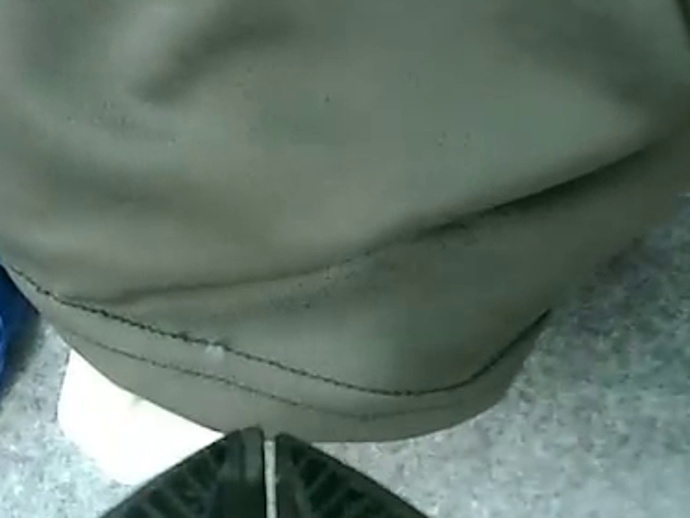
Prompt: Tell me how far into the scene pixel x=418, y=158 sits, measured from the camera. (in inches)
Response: 5.4 in

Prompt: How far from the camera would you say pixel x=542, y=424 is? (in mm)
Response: 173 mm

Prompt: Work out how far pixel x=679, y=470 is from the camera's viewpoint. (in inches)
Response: 6.6 in

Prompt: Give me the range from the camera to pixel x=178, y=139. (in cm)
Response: 14.1 cm

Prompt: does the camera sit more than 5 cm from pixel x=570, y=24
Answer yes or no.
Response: yes

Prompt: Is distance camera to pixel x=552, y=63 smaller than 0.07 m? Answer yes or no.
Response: no

